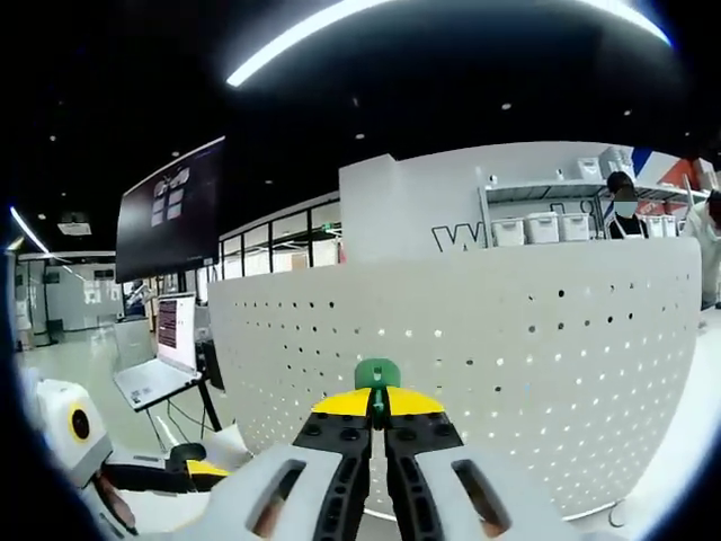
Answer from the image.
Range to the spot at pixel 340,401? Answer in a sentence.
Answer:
That's 8.7cm.
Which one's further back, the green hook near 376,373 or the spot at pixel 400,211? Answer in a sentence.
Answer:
It's the spot at pixel 400,211.
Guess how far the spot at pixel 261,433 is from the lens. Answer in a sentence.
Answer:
The spot at pixel 261,433 sits about 31.5cm away.
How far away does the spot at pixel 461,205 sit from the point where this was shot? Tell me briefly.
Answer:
About 247.1cm.
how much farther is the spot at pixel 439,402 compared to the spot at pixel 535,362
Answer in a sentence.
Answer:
The gap is 3.6cm.
